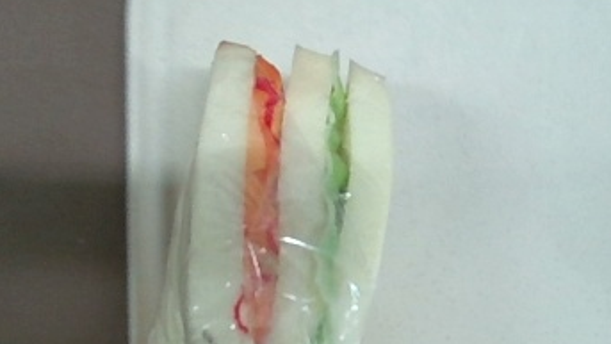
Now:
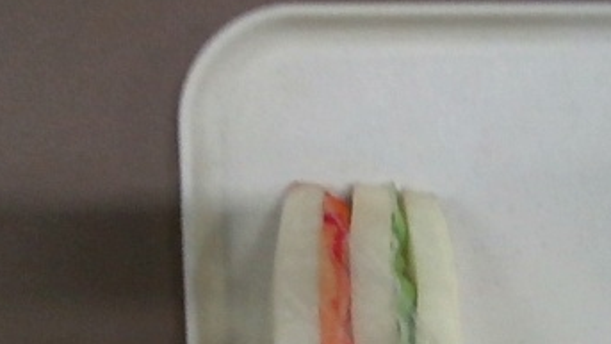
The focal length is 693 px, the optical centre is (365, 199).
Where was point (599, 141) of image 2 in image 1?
[521, 58]
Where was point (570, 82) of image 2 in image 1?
[498, 1]
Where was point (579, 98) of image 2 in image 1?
[505, 17]
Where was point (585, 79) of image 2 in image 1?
out of view
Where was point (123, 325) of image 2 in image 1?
[69, 210]
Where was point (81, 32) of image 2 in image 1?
out of view
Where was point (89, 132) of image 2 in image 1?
[41, 25]
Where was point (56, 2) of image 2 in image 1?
out of view
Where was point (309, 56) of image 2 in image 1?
out of view
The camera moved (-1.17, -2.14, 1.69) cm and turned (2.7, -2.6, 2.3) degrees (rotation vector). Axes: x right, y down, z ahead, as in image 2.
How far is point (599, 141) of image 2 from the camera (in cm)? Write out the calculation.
Same point in image 1: (521, 58)
Lens distortion: small
With the camera's turn undone = (521, 58) rotated by (-2.7, 2.6, -2.3) degrees = (548, 84)
Disparity in y = 84 - 141 = -57 px
Pixels from centre = 84 - 199 = -115 px
Depth = (focal length * move down - pixels from centre * move ahead) / disparity = (693 * (-2.14) - (-115) * 1.69) / (-57) = (-1483.02 - (-194.35)) / (-57) = -1288.67 / (-57) = 22.6 cm
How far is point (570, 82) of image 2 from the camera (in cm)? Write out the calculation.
Same point in image 1: (498, 1)
Lens distortion: small
With the camera's turn undone = (498, 1) rotated by (-2.7, 2.6, -2.3) degrees = (522, 28)
Disparity in y = 28 - 82 = -54 px
Pixels from centre = 28 - 199 = -171 px
Depth = (focal length * move down - pixels from centre * move ahead) / disparity = (693 * (-2.14) - (-171) * 1.69) / (-54) = (-1483.02 - (-288.99)) / (-54) = -1194.03 / (-54) = 22.1 cm
